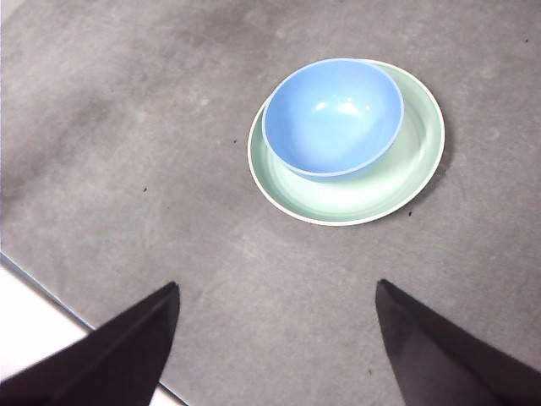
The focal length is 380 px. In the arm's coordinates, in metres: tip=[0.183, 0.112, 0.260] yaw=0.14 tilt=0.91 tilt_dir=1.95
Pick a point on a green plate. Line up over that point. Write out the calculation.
Green plate: at (357, 200)
Spot straight below the gripper: (354, 367)
Gap right in the image ≈ 0.018 m
Gap up in the image ≈ 0.155 m
Image right, in the arm's axes = (cos(yaw), sin(yaw)) = (cos(0.14), sin(0.14)) = (0.990, 0.140)
Image up, in the arm's axes = (-sin(yaw), cos(yaw)) = (-0.140, 0.990)
Move = gap right * image right + gap up * image up = 0.018 * (0.990, 0.140) + 0.155 * (-0.140, 0.990) = (-0.004, 0.156) m
Goal = tip + move = (0.183, 0.112) + (-0.004, 0.156) = (0.179, 0.268) m
Distance to move = sqrt((-0.004)^2 + 0.156^2) = 0.156 m
Lined up before moving (within 0.02 m)? 0.156 >= 0.02, so no
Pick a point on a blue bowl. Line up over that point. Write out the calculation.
Blue bowl: at (333, 116)
Spot straight below the gripper: (354, 367)
Gap right in the image ≈ 0.000 m
Gap up in the image ≈ 0.268 m
Image right, in the arm's axes = (cos(yaw), sin(yaw)) = (cos(0.14), sin(0.14)) = (0.990, 0.140)
Image up, in the arm's axes = (-sin(yaw), cos(yaw)) = (-0.140, 0.990)
Move = gap right * image right + gap up * image up = 0.000 * (0.990, 0.140) + 0.268 * (-0.140, 0.990) = (-0.038, 0.265) m
Goal = tip + move = (0.183, 0.112) + (-0.038, 0.265) = (0.145, 0.377) m
Distance to move = sqrt((-0.038)^2 + 0.265^2) = 0.268 m
Lined up before moving (within 0.02 m)? 0.268 >= 0.02, so no
